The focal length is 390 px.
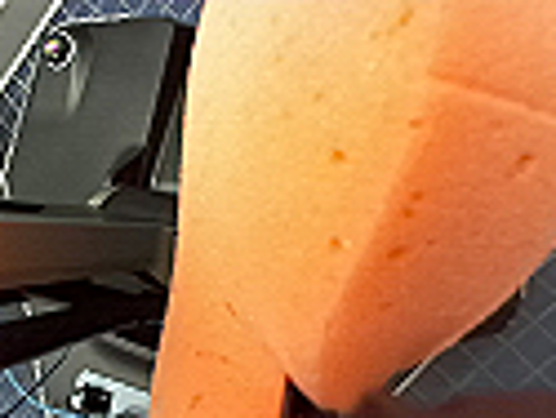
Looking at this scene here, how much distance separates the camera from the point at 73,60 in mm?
533

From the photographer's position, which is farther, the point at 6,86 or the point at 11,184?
the point at 6,86

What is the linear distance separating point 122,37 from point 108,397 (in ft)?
1.55

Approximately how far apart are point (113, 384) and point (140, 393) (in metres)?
0.04

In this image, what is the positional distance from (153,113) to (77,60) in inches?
6.09

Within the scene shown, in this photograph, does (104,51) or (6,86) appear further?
(6,86)

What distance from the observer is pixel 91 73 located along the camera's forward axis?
53.4 cm

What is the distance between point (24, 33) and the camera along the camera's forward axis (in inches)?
36.94

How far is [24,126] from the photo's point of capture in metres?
0.55

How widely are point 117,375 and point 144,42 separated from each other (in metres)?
0.43

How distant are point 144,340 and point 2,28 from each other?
35.55 inches

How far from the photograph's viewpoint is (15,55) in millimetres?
958

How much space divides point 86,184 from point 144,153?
93mm

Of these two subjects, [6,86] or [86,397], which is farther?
[6,86]

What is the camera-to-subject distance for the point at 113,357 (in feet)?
1.49

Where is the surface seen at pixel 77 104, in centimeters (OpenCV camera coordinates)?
(-28.3, -14.8, 53.1)

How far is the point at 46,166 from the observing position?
525 millimetres

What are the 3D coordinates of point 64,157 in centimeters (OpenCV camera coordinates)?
(-29.7, -7.1, 52.1)

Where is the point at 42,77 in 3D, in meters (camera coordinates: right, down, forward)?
(-0.347, -0.193, 0.548)

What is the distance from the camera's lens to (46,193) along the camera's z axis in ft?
1.69

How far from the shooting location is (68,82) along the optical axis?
0.54m
